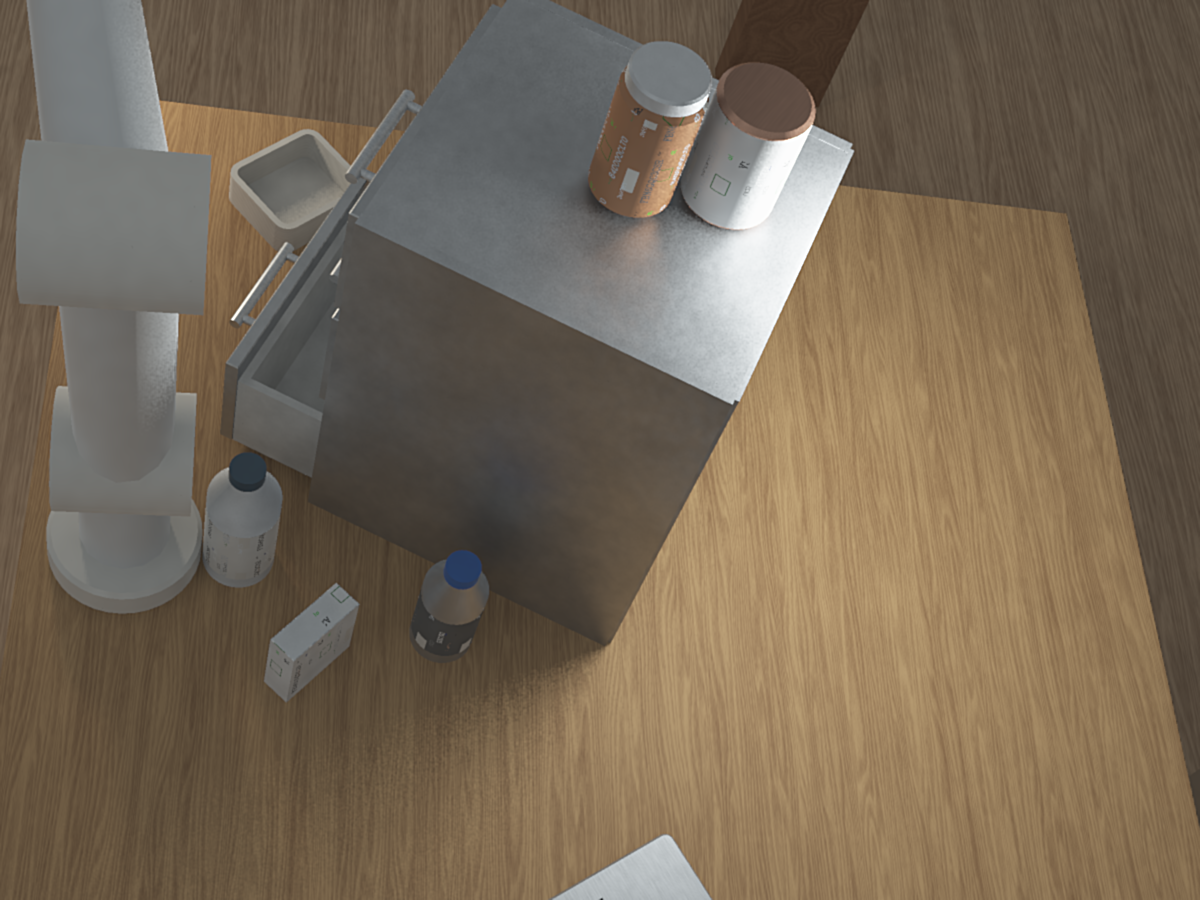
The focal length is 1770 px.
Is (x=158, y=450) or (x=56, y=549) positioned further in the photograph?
(x=56, y=549)

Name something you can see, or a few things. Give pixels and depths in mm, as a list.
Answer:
- can (746,145): 1261 mm

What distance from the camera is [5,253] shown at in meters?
2.555

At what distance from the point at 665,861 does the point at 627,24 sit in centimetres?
192.6

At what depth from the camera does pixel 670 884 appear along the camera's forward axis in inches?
58.23

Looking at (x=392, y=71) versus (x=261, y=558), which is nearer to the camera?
(x=261, y=558)

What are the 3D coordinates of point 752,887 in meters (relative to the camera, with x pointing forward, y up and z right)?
(1.507, -0.372, 0.130)

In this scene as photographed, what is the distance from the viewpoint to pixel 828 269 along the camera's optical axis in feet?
6.191

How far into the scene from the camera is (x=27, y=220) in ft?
3.313

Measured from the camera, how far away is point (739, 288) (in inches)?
51.76

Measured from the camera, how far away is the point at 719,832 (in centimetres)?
152.6

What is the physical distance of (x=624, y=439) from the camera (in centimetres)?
134.0

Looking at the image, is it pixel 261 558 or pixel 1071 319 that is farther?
pixel 1071 319

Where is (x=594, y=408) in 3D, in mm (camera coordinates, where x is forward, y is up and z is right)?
(1325, 31, -4)

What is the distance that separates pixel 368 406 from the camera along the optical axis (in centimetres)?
144.3

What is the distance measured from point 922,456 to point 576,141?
0.602m

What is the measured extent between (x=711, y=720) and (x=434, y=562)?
11.26 inches

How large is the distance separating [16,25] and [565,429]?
1.795 meters
